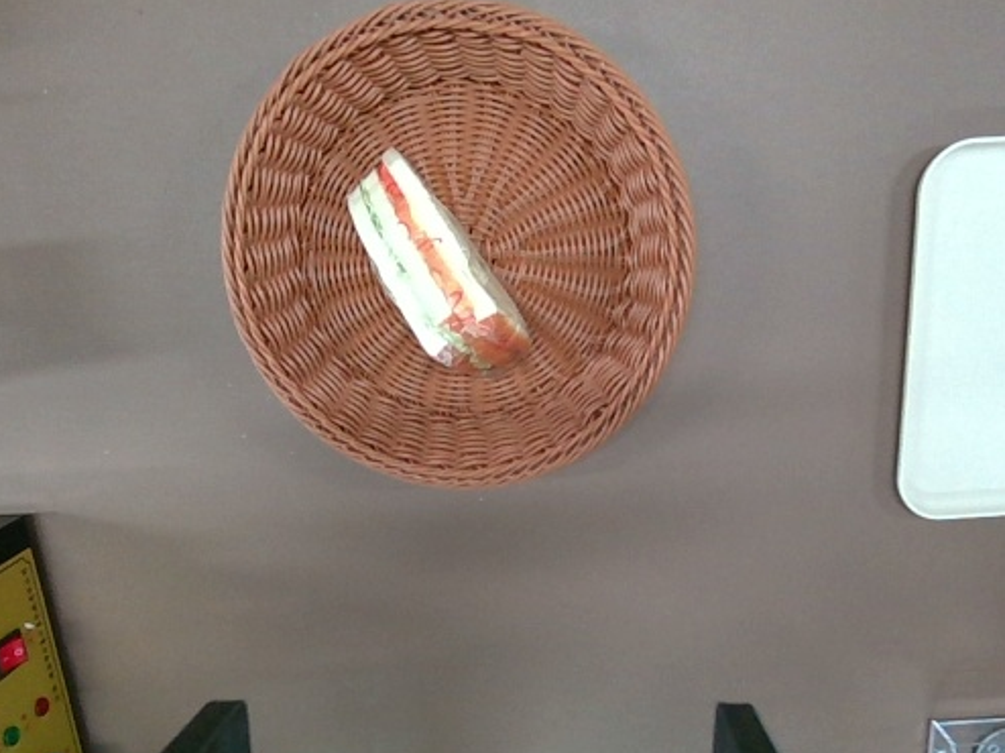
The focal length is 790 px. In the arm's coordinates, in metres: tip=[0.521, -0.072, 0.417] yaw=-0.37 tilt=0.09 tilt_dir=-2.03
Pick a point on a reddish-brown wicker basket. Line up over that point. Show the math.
Reddish-brown wicker basket: pixel (582, 379)
Going straight down, the gripper lands at: (530, 390)
Offset right in the picture: about 0.036 m
Offset up in the picture: about 0.009 m
Picture right, in the arm's axes = (cos(yaw), sin(yaw)) = (cos(-0.37), sin(-0.37)) = (0.932, -0.362)
Picture up, in the arm's axes = (-sin(yaw), cos(yaw)) = (0.362, 0.932)
Move = offset right * picture right + offset up * picture up = 0.036 * (0.932, -0.362) + 0.009 * (0.362, 0.932) = (0.037, -0.005) m
Target = tip + move = (0.521, -0.072) + (0.037, -0.005) = (0.558, -0.077) m
Distance to move = sqrt(0.037^2 + (-0.005)^2) = 0.037 m
Already lined up (within 0.02 m)? 0.037 >= 0.02, so no
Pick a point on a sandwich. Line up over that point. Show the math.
Sandwich: pixel (436, 267)
Going straight down, the gripper lands at: (530, 390)
Offset right in the picture: about -0.050 m
Offset up in the picture: about 0.086 m
Picture right, in the arm's axes = (cos(yaw), sin(yaw)) = (cos(-0.37), sin(-0.37)) = (0.932, -0.362)
Picture up, in the arm's axes = (-sin(yaw), cos(yaw)) = (0.362, 0.932)
Move = offset right * picture right + offset up * picture up = -0.050 * (0.932, -0.362) + 0.086 * (0.362, 0.932) = (-0.015, 0.098) m
Target = tip + move = (0.521, -0.072) + (-0.015, 0.098) = (0.506, 0.026) m
Distance to move = sqrt((-0.015)^2 + 0.098^2) = 0.099 m
Already lined up (within 0.02 m)? 0.099 >= 0.02, so no
